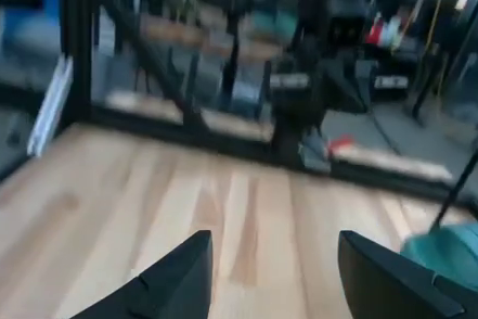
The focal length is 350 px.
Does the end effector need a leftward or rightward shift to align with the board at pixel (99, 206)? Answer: left
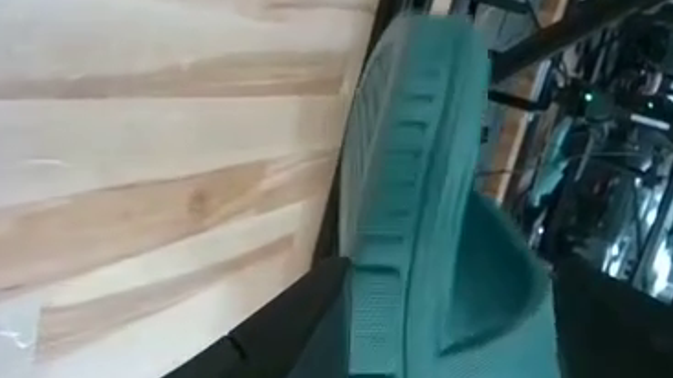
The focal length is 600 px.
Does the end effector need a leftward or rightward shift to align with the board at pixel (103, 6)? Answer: left
